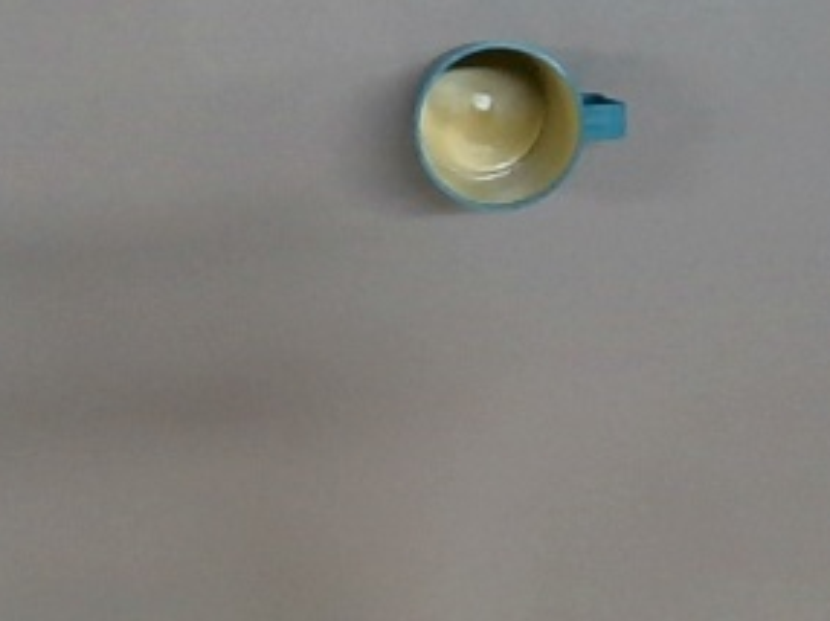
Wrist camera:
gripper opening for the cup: 9.5cm
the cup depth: 62.9cm
